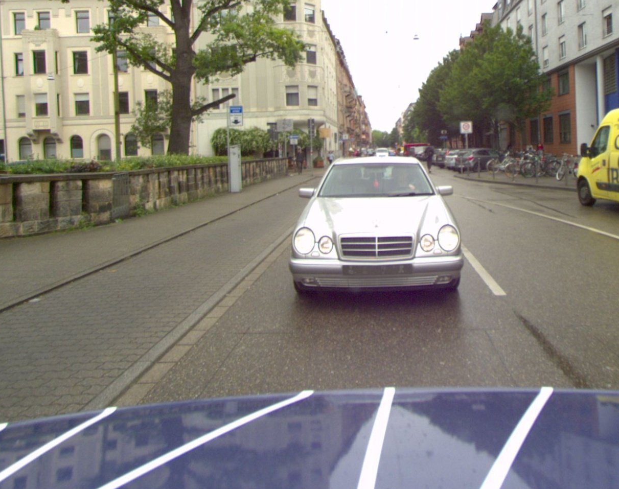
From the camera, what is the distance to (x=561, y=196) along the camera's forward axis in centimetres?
1406

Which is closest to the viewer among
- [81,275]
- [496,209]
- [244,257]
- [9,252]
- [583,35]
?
[81,275]

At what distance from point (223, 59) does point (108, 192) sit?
15.8 meters

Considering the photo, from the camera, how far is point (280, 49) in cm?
2491

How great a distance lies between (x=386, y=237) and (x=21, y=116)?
48.4 meters

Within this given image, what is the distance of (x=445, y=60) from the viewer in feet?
177

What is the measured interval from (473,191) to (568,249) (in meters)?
9.74

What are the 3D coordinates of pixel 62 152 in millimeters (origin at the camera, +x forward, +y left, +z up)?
(44088, 20760, 8380)

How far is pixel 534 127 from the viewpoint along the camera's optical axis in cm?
3938

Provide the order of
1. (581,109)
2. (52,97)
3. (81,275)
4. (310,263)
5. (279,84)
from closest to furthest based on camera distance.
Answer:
(310,263) → (81,275) → (581,109) → (279,84) → (52,97)

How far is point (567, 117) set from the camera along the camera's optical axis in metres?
31.5

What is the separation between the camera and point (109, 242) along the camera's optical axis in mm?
9442

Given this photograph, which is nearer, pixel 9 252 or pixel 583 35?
pixel 9 252

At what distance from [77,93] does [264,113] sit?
16294 millimetres

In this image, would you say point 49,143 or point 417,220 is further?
point 49,143

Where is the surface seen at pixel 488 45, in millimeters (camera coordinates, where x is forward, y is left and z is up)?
(37370, -16179, 17595)

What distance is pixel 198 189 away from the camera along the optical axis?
1528cm

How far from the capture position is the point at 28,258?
327 inches

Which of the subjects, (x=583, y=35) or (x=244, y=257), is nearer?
(x=244, y=257)

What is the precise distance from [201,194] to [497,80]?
2493 cm

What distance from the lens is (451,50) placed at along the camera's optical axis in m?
53.6

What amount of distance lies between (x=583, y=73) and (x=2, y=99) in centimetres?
4813

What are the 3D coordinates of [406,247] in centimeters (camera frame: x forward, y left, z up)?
(437, -95, -2)
